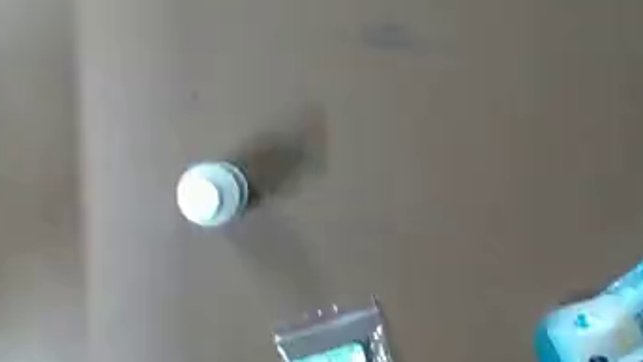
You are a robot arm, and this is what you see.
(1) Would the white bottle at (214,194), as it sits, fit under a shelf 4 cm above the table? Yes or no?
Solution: No.
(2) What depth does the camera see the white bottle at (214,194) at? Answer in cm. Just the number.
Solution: 49.8
